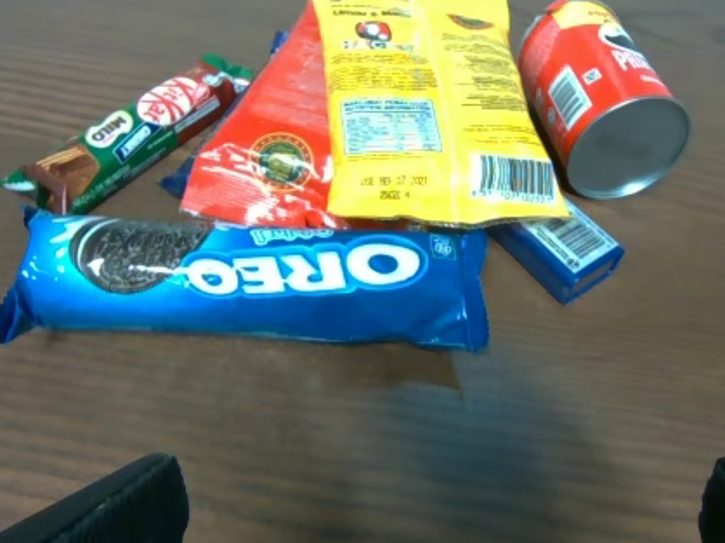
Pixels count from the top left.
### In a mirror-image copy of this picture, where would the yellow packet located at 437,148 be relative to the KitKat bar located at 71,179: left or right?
Left.

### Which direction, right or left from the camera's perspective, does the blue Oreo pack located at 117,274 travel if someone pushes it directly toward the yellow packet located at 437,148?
Right.

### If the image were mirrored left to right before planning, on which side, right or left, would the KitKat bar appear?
Right.

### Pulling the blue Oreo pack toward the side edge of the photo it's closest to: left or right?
Left.

